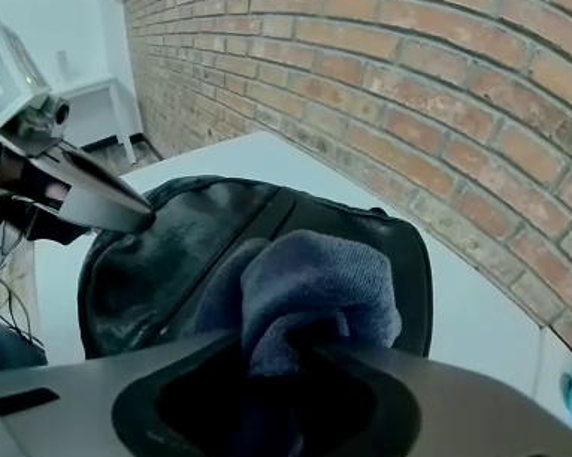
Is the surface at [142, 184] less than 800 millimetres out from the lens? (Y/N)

Y

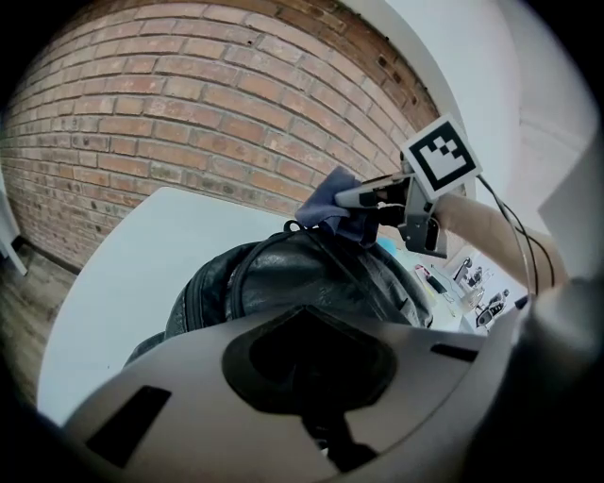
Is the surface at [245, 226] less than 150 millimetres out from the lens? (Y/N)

N

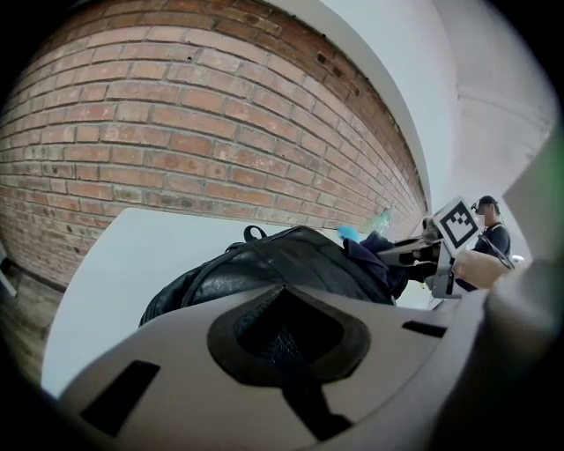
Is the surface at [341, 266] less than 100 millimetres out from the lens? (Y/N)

N

